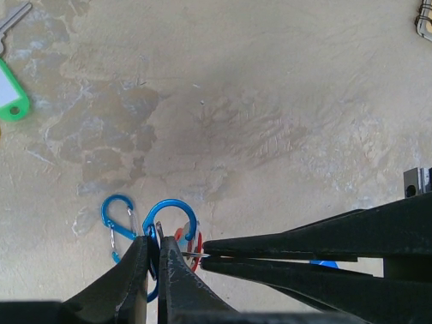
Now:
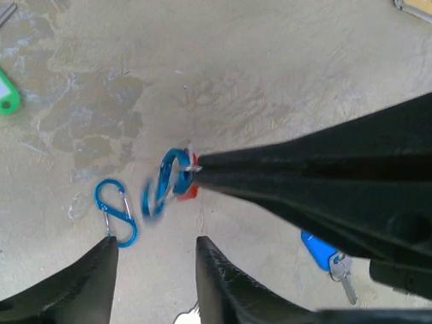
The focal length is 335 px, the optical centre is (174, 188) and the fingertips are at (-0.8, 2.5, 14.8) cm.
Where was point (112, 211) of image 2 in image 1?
[118, 229]
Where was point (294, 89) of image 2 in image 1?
[312, 111]
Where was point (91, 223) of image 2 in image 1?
[95, 239]
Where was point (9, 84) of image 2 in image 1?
[19, 88]
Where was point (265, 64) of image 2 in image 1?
[284, 84]
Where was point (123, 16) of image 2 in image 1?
[142, 24]
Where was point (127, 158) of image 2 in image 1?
[137, 173]
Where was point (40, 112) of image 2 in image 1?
[50, 119]
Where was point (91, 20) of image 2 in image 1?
[109, 25]
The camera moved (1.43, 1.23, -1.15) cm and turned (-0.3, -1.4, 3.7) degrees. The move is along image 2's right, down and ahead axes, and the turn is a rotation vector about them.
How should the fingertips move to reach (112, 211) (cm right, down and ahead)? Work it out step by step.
Match in image 1: (118, 229)
Lens distortion: small
Corrected for the turn = (118, 229) rotated by (0.3, 1.4, -3.7) degrees = (129, 230)
Parallax in y = 230 - 211 = 19 px
Pixels from centre = 230 - 188 = 42 px
Depth = (focal length * move down - pixels from centre * move ahead) / parallax = (335 * 1.23 - 42 * (-1.15)) / 19 = (412.05 - (-48.3)) / 19 = 460.35 / 19 = 24.2 cm
Right of the camera = (x - centre x) * depth / focal length = (112 - 174) * 24.2 / 335 = -4.5 cm
Down from the camera = (y - centre y) * depth / focal length = (211 - 188) * 24.2 / 335 = 1.7 cm
From the fingertips = (right, down, depth) - fingertips = (-4.5, 1.7, 24.2) - (-0.8, 2.5, 14.8) = (-3.7, -0.8, 9.4) cm
If I closed now, would that point be between the fingertips? no
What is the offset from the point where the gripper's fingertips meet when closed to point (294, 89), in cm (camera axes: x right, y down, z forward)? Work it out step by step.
Match in image 1: (312, 111)
Lens distortion: small
Corrected for the turn = (312, 111) rotated by (0.3, 1.4, -3.7) degrees = (316, 99)
Parallax in x = 316 - 294 = 22 px
Pixels from centre = 316 - 174 = 142 px
Depth = (focal length * move right - pixels from centre * move ahead) / parallax = (335 * 1.43 - 142 * (-1.15)) / 22 = (479.05 - (-163.3)) / 22 = 642.35 / 22 = 29.2 cm
Right of the camera = (x - centre x) * depth / focal length = (294 - 174) * 29.2 / 335 = 10.5 cm
Down from the camera = (y - centre y) * depth / focal length = (89 - 188) * 29.2 / 335 = -8.6 cm
From the fingertips = (right, down, depth) - fingertips = (10.5, -8.6, 29.2) - (-0.8, 2.5, 14.8) = (11.3, -11.1, 14.4) cm
If I closed now, would that point be between the fingertips? no
